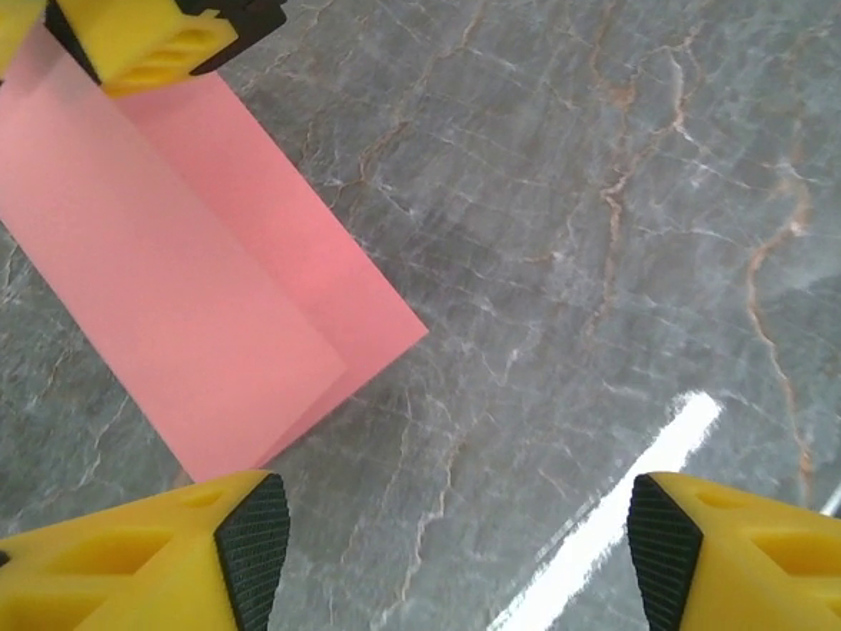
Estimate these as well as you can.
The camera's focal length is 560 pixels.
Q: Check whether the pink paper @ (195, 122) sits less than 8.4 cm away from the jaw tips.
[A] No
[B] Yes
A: [A] No
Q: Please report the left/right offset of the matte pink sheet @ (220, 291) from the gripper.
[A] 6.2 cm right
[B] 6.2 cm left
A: [B] 6.2 cm left
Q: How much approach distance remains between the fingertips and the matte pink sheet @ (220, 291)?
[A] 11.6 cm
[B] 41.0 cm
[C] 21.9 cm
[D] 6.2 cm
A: [D] 6.2 cm
